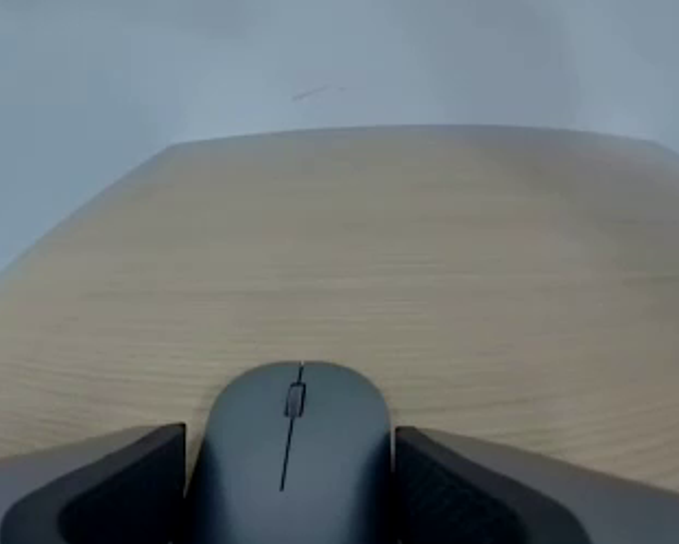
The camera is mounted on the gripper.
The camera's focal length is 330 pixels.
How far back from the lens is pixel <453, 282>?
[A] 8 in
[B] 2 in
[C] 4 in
A
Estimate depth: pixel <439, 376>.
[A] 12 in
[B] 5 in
B
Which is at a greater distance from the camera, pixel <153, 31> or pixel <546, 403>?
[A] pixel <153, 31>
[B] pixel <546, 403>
A
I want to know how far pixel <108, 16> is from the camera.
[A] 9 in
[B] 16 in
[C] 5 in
B
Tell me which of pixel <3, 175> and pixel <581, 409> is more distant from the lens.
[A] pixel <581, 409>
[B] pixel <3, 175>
B
